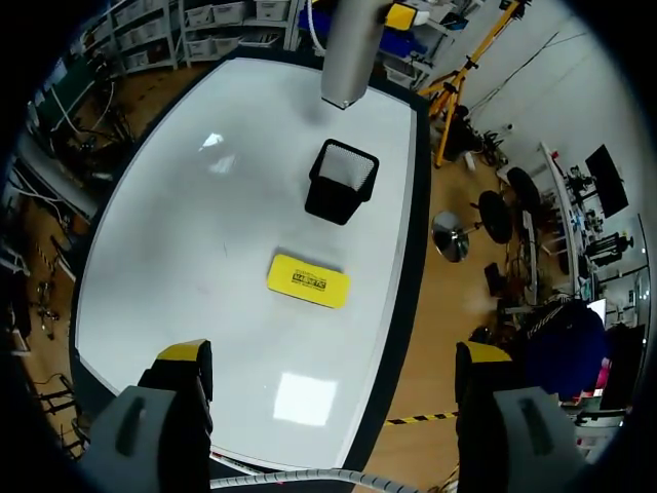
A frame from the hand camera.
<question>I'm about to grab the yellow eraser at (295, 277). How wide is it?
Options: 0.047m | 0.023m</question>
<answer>0.047m</answer>
